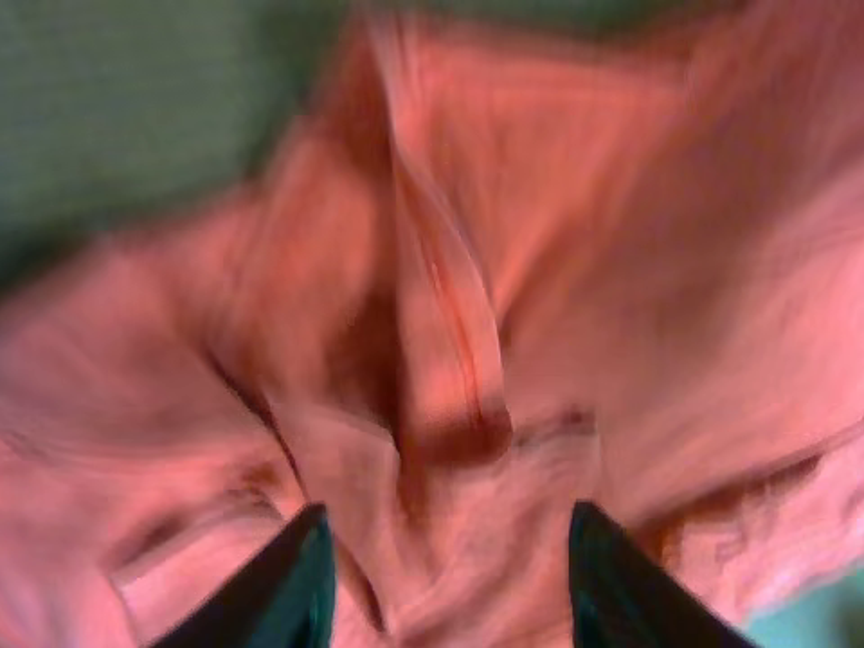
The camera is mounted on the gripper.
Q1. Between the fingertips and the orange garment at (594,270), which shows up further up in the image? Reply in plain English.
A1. In the image, the orange garment at (594,270) appears further up.

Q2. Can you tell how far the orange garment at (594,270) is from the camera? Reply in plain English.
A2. Seen from the camera, the orange garment lies at a depth of 22.0 cm.

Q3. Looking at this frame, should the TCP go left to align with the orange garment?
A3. nope

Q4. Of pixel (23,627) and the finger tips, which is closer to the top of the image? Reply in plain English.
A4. The finger tips are nearer the top of the image than pixel (23,627).

